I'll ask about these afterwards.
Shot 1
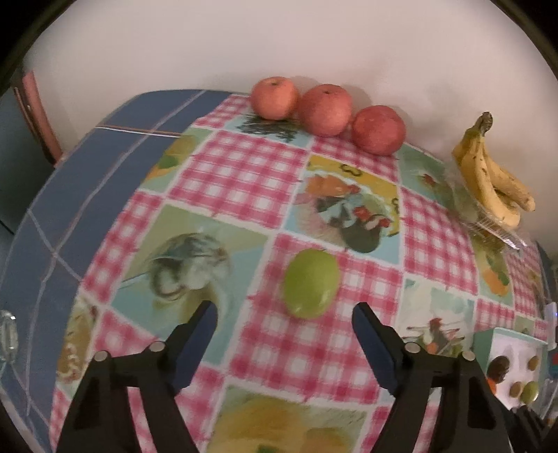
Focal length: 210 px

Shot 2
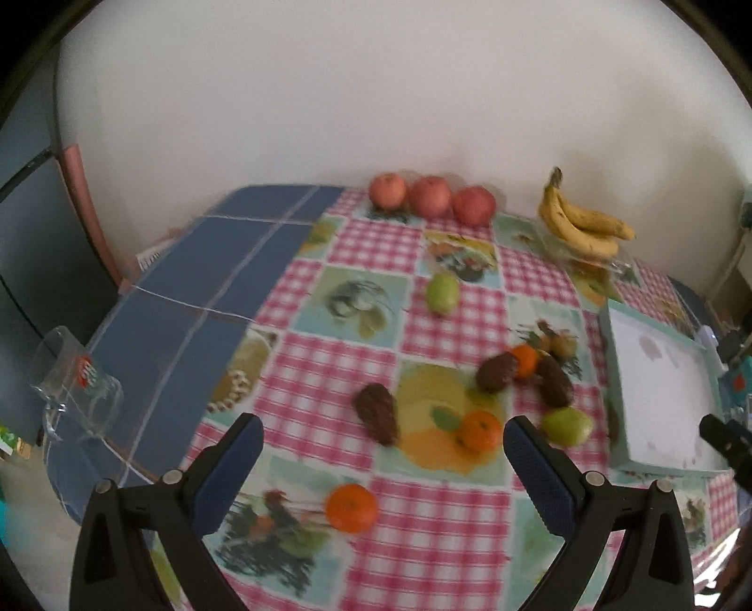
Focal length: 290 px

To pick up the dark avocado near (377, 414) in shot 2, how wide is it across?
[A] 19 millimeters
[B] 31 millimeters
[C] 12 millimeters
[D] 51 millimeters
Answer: B
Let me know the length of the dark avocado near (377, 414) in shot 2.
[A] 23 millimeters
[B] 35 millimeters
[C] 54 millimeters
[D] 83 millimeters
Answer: C
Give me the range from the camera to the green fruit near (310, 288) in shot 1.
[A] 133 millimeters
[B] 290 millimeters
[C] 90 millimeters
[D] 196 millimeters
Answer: A
